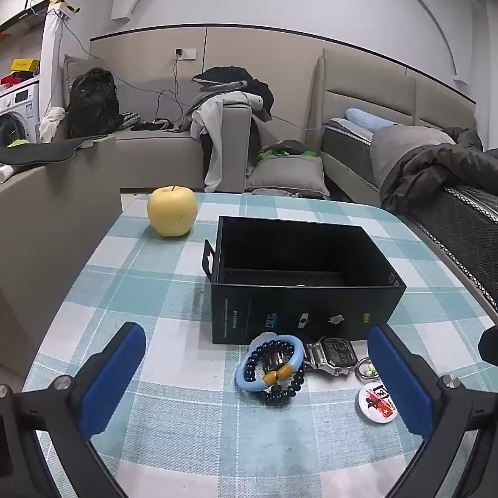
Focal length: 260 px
Tell me if the yellow apple would slide into a 1 in opening without touching the sides. Reply YES or NO.
NO
Now find how far the metal watch at (334, 357) is from the yellow apple at (172, 211). Use a full sentence.
The direct distance between the yellow apple and the metal watch works out to 10.4 in.
Who is nearer to the camera, the metal watch or the yellow apple? Use a full sentence.
In this photo, of the metal watch and the yellow apple, the one closer to the camera is the metal watch.
